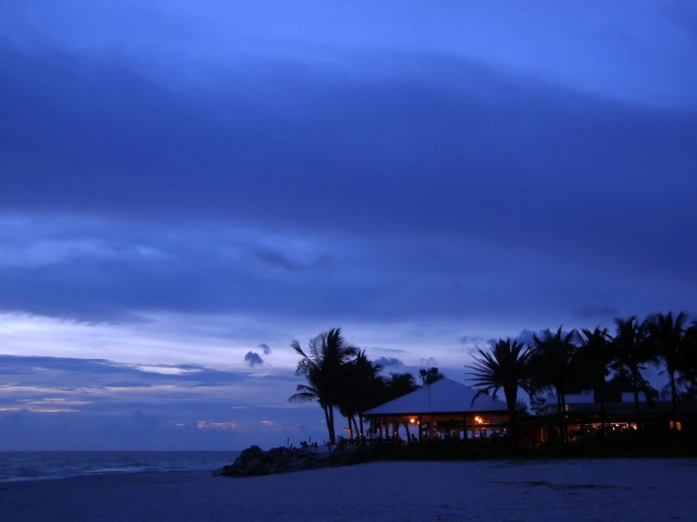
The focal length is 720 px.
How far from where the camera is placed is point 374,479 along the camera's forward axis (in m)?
22.2

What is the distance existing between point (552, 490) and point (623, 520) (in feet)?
14.8

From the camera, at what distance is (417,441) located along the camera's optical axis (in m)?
35.0

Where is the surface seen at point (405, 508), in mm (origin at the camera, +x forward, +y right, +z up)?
(14266, 1117, -4887)

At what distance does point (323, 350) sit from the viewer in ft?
137

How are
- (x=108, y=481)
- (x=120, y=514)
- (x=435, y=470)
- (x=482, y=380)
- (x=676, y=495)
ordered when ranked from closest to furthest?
(x=676, y=495) < (x=120, y=514) < (x=435, y=470) < (x=482, y=380) < (x=108, y=481)

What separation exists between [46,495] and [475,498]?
60.8ft

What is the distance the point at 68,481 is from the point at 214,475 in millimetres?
7973

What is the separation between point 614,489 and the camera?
15.4 meters

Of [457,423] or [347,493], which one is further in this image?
[457,423]

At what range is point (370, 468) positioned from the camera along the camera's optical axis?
2719cm

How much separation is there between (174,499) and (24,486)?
20506mm

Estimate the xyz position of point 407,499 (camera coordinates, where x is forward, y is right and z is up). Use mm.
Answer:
(15695, 1290, -5192)

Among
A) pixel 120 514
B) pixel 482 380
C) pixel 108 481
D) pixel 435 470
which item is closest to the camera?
pixel 120 514

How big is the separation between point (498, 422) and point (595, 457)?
12.5 metres

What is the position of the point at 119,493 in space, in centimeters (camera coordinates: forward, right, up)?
(2473, -784, -796)

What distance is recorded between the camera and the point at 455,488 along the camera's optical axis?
689 inches

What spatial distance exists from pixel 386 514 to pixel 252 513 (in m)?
3.17

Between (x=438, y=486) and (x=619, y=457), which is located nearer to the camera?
(x=438, y=486)

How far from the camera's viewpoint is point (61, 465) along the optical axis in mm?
72625

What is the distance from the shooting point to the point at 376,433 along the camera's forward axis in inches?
1713

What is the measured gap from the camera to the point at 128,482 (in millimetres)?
36688

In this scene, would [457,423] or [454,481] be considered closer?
[454,481]
